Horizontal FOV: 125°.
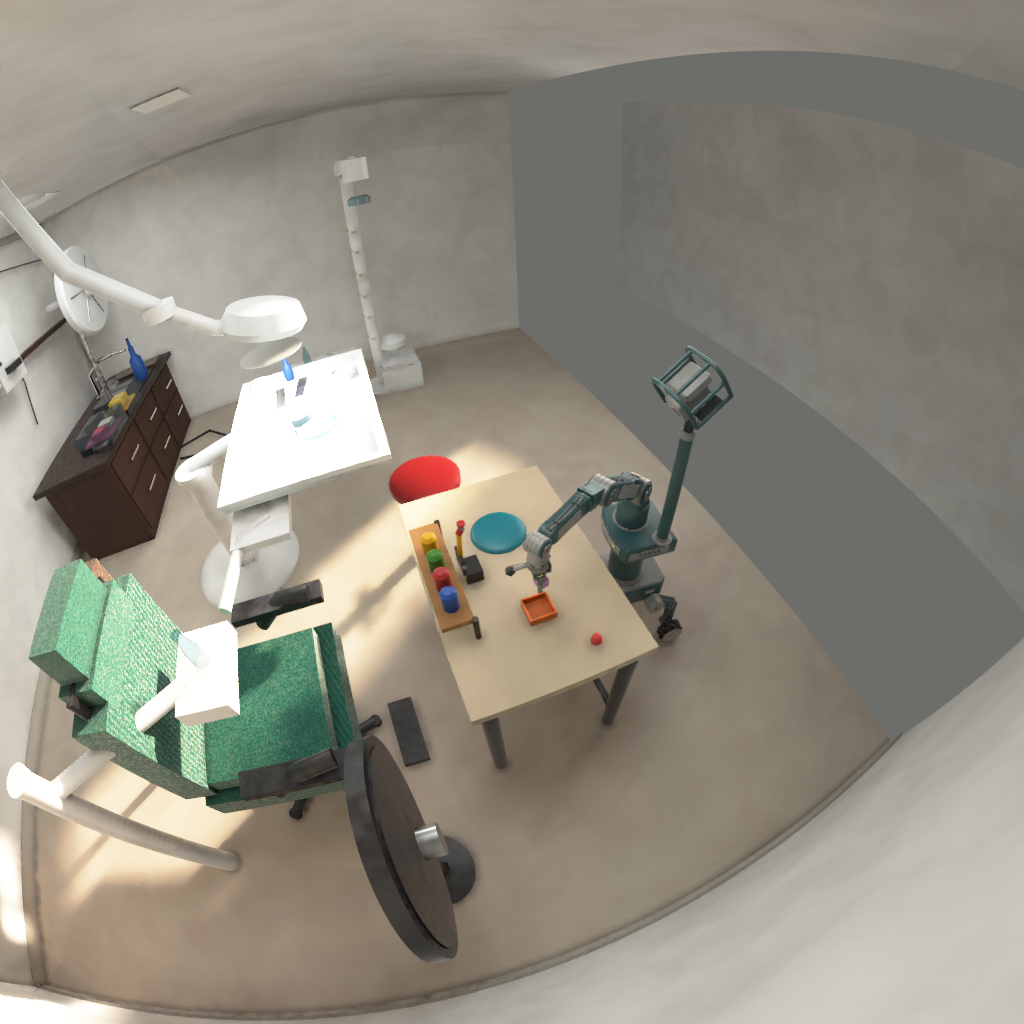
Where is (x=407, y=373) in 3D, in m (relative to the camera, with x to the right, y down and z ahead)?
(-1.055, -1.399, 4.532)

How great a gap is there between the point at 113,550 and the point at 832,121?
7.526 metres

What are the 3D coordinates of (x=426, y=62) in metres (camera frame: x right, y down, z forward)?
(-0.543, -2.855, 1.979)

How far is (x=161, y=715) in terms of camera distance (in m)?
1.138

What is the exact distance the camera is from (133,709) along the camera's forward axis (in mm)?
1076

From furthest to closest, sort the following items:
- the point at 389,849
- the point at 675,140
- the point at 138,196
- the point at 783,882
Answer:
the point at 675,140, the point at 138,196, the point at 783,882, the point at 389,849

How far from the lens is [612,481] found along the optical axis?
1.584 m

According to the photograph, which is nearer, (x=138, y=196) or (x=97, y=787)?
(x=97, y=787)

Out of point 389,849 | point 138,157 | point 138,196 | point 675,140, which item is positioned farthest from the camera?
point 675,140

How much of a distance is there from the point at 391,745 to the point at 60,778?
1588 mm

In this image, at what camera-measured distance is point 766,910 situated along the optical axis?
79.9cm

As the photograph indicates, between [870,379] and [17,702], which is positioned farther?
[870,379]

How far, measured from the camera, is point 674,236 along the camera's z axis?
5257 millimetres

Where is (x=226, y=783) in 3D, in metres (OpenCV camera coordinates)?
(-1.086, 1.033, 1.349)

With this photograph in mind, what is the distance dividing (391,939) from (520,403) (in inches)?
163.44

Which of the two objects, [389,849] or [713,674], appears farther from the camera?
[713,674]

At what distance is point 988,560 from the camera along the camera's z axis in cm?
252.5

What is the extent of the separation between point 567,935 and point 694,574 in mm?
2190

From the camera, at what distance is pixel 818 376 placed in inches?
157.45

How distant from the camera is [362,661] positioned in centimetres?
248.5

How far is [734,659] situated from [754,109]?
523.8 cm

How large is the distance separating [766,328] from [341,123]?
16.420 feet

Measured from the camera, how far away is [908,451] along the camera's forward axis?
10.483 feet
